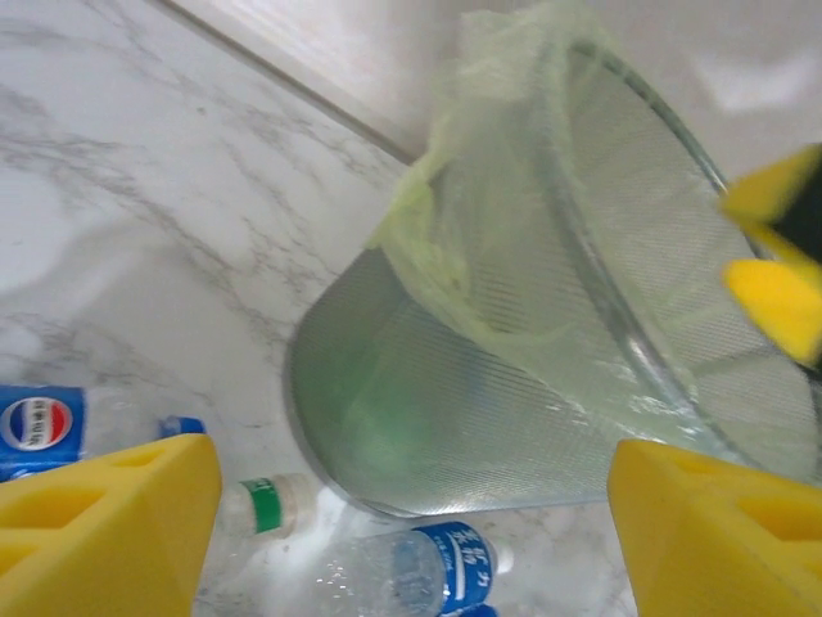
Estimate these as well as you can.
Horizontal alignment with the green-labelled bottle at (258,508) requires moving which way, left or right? It's left for the green-labelled bottle at (258,508).
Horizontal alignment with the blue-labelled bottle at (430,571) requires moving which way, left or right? It's right for the blue-labelled bottle at (430,571).
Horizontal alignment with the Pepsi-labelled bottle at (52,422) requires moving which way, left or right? It's left for the Pepsi-labelled bottle at (52,422).
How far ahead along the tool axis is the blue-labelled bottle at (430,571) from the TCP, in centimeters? About 14.4 cm, forward only.
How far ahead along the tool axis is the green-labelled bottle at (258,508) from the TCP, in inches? 5.3 in or so.
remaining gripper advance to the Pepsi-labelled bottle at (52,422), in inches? About 4.5 in, forward only.
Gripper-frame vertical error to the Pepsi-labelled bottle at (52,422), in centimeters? Shift 9.8 cm down.
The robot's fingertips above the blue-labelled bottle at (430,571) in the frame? Yes.
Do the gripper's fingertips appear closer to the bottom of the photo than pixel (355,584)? No.
